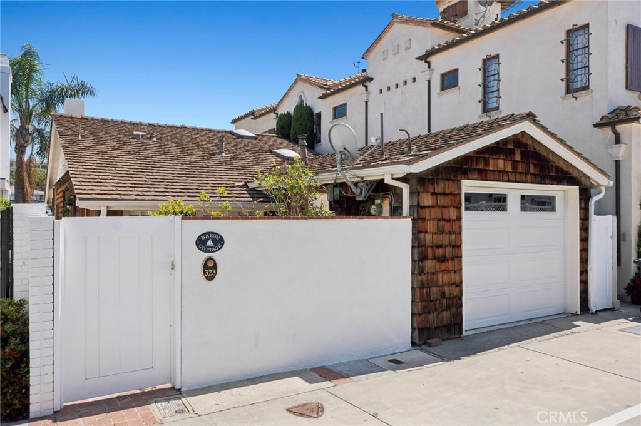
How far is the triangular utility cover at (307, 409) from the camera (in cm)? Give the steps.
Edges: (285, 410), (324, 410)
True span ≈ 32.9 cm
Apparent span = 324 - 285 = 39 px
Focal length ≈ 480 px
Distance from the camera = focal length · true span / apparent span = 480 · 32.9 / 39 = 404.9 cm
